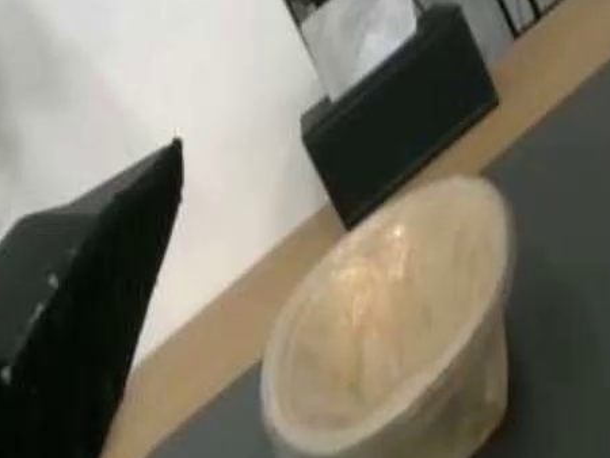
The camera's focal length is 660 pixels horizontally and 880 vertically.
Seen from the camera, the spot at (125, 218) lies at a depth of 10.5 cm.
By my estimate, the spot at (517, 386) is 34.9 cm from the camera.
Comparing how far the spot at (197, 222) and the spot at (607, 439) are from the camera, the nearer is the spot at (607, 439).
distance from the spot at (153, 45) to the spot at (231, 183) is roughly 15.8 cm
